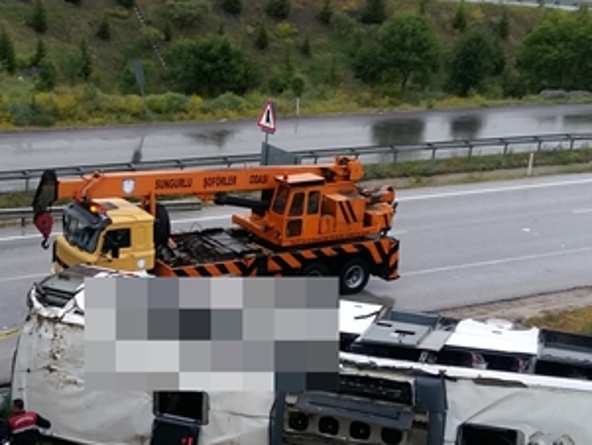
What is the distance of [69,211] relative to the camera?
15.3 metres

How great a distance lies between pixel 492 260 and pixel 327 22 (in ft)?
130

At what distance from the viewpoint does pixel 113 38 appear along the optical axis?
52.6 m

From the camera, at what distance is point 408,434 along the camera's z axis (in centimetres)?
1088

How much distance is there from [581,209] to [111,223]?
16476mm

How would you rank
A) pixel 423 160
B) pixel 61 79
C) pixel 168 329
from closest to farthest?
pixel 168 329
pixel 423 160
pixel 61 79

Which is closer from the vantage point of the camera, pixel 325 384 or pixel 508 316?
pixel 325 384

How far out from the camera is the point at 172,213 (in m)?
23.6

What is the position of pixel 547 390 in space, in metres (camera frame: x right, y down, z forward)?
(2.64, 1.77, 10.52)

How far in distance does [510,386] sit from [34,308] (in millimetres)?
5428

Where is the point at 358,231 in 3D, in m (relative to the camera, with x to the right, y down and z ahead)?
(1.14, 0.16, 18.21)

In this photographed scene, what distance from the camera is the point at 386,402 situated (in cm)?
1055

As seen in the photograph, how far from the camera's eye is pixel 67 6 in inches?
2104

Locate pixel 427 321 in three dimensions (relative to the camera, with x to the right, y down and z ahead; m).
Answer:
(1.58, 1.20, 12.00)

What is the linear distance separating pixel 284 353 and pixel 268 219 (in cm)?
676

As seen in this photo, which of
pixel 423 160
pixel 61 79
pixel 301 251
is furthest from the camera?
pixel 61 79

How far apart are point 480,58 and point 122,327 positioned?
144 feet

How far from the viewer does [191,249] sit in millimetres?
16815

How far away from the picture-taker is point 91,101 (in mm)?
34725

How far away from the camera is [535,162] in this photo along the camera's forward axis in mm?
32272

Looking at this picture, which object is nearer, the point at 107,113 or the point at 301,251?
the point at 301,251

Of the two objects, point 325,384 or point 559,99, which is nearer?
point 325,384

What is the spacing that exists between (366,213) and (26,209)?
848 cm
